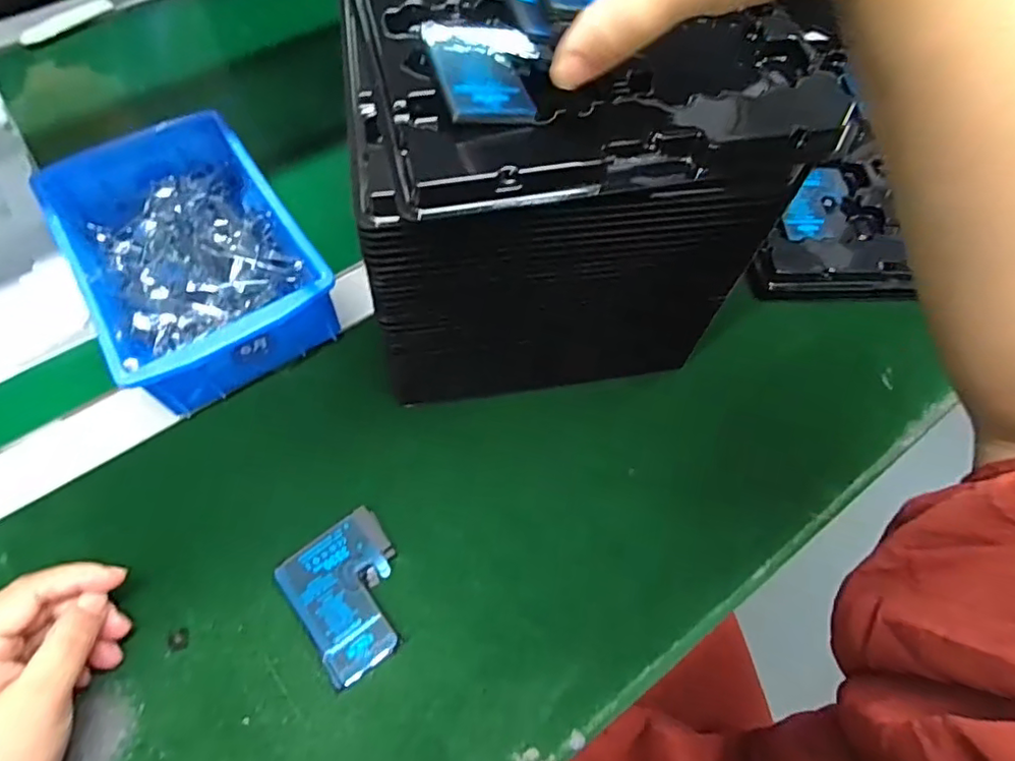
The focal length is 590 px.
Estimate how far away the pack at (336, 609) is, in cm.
33.3
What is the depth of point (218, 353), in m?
0.37
